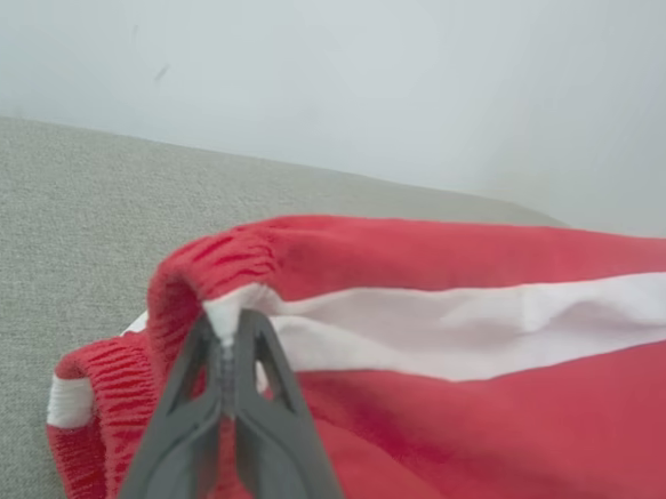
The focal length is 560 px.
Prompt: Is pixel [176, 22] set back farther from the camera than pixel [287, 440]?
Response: yes

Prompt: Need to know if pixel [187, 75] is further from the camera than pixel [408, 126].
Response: no

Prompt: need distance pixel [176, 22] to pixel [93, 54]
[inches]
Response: ~3.2 inches

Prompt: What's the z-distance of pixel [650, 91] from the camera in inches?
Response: ~36.2 inches

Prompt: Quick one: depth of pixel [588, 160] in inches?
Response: ~37.4 inches

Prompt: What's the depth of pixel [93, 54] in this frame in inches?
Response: ~19.4 inches

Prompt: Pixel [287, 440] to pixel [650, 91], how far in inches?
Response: ~39.1 inches

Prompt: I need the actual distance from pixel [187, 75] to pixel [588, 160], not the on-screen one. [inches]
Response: ~26.1 inches

